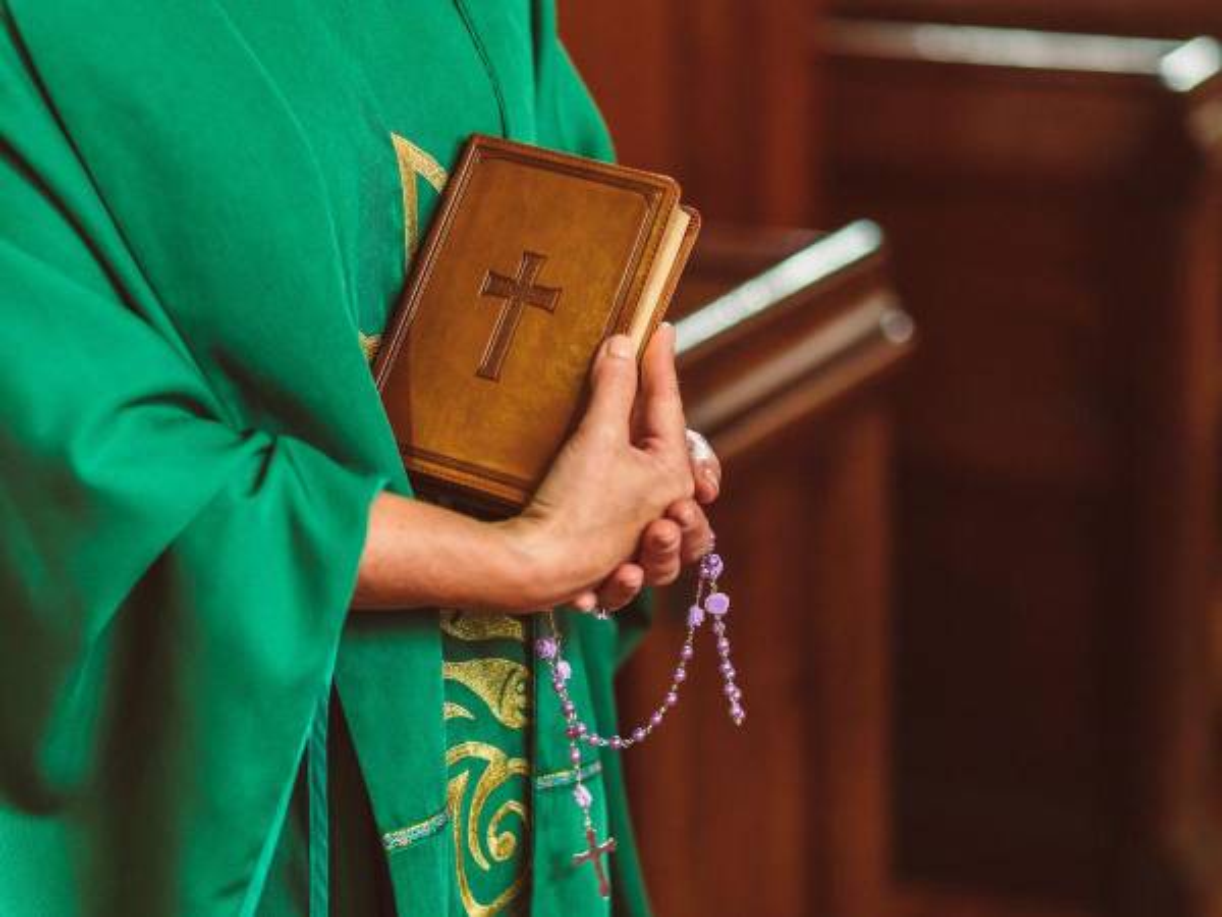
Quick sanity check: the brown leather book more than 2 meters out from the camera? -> no
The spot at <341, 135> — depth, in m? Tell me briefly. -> 1.54 meters or so.
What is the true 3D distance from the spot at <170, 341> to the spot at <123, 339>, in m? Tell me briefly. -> roughly 0.04 meters
